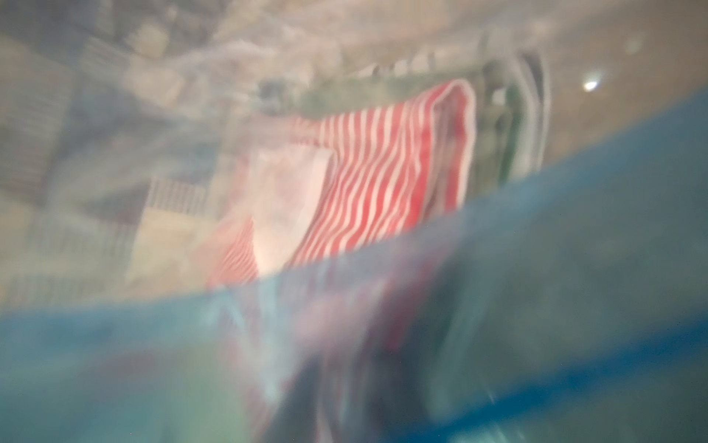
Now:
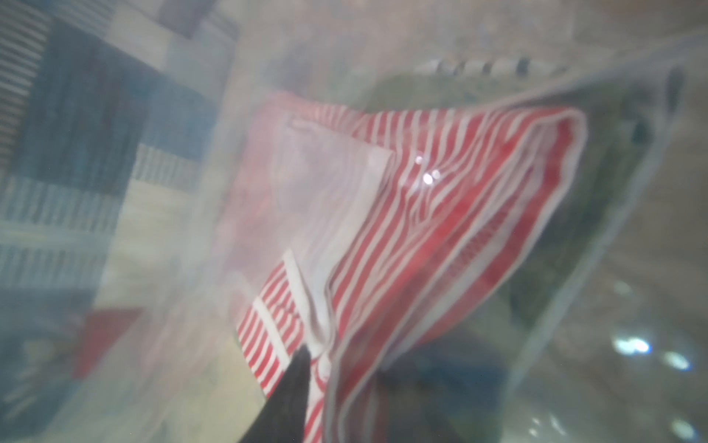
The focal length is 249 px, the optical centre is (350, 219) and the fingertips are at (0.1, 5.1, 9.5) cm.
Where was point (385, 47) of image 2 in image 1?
[339, 63]
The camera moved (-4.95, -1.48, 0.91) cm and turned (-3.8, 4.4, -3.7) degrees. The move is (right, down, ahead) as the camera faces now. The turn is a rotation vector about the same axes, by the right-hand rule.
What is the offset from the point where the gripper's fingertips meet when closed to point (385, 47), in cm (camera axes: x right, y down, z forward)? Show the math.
In image 1: (339, 63)
Lens distortion: small
With the camera's turn undone = (339, 63) rotated by (3.8, -4.4, 3.7) degrees = (330, 37)
Shift in x = 330 − 385 = -55 px
Pixels from centre = 330 − 350 = -20 px
Depth = (focal length × move right − pixels from centre × move ahead) / shift = (249 × (-4.95) − (-20) × 0.91) / (-55) = (-1232.55 − (-18.2)) / (-55) = -1214.35 / (-55) = 22.1 cm
Right of the camera ≈ 3.2 cm
Down from the camera ≈ -14.3 cm
Offset = (right, down, depth) − fingertips = (3.2, -14.3, 22.1) − (0.1, 5.1, 9.5) = (3.1, -19.4, 12.6) cm
Would the fingertips close on that exact spot? no
